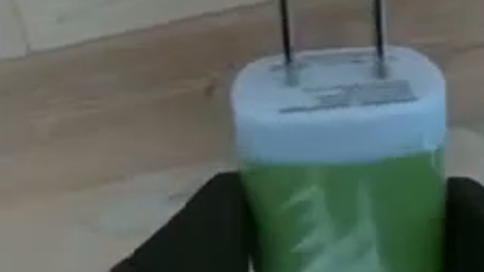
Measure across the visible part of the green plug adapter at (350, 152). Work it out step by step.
True span ≈ 2.8 cm
Edges: (238, 163), (446, 144)
Span in pixels = sqrt((446 - 238)^2 + (163 - 144)^2) = 209 px
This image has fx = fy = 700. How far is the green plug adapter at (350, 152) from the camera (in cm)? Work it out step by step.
Depth = focal length * true span / span in pixels = 700 * 2.8 / 209 = 9.4 cm
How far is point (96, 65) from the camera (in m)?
0.119
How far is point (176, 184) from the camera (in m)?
0.125
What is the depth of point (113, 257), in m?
0.130
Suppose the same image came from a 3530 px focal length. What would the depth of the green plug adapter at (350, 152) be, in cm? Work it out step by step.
Depth = focal length * true span / span in pixels = 3530 * 2.8 / 209 = 47.3 cm
